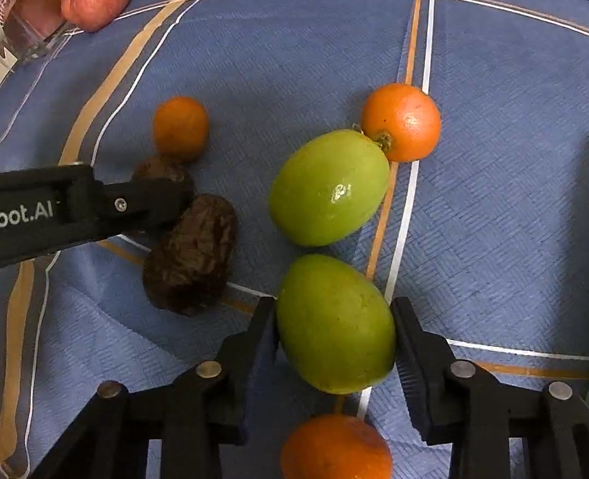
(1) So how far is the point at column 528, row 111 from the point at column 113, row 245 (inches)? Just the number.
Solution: 9.2
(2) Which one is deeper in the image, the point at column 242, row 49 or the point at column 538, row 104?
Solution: point at column 242, row 49
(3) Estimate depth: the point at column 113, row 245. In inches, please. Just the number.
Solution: 6.7
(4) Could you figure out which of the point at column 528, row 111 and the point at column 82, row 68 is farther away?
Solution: point at column 82, row 68
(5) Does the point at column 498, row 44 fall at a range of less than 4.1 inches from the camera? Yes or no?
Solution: no
